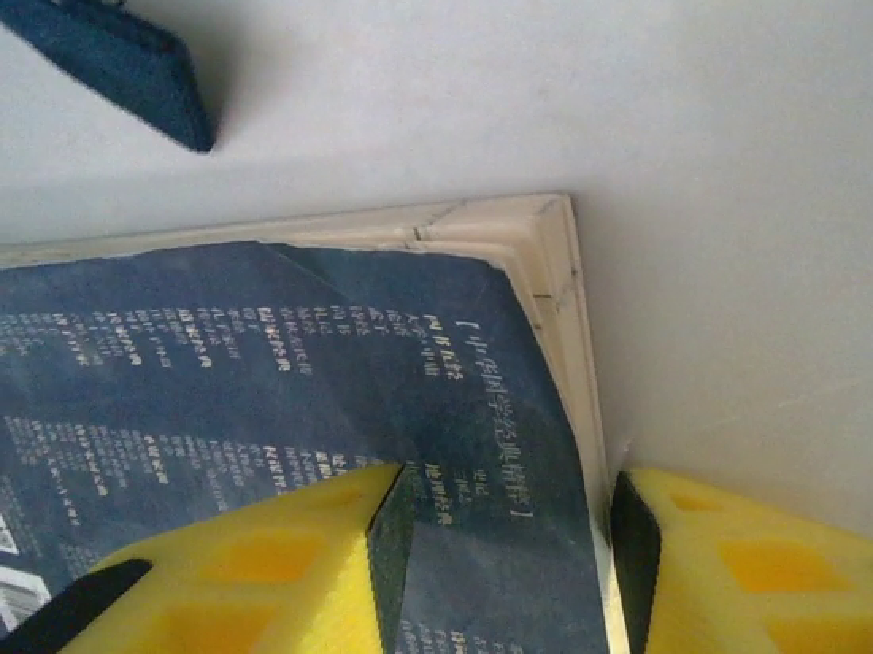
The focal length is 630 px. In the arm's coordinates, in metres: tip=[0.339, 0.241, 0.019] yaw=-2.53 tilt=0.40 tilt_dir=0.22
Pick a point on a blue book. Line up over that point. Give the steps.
Blue book: at (199, 375)
Spot straight below the gripper: (513, 496)
Error right in the image ≈ -0.055 m
Error up in the image ≈ 0.012 m
Image right, in the arm's axes = (cos(yaw), sin(yaw)) = (cos(-2.53), sin(-2.53)) = (-0.819, -0.574)
Image up, in the arm's axes = (-sin(yaw), cos(yaw)) = (0.574, -0.819)
Move = error right × image right + error up × image up = -0.055 × (-0.819, -0.574) + 0.012 × (0.574, -0.819) = (0.052, 0.022) m
New position = tip + move = (0.339, 0.241) + (0.052, 0.022) = (0.391, 0.263) m
Distance to move = √(0.052² + 0.022²) = 0.056 m
Already lined up (within 0.02 m)? 0.056 ≥ 0.02, so no
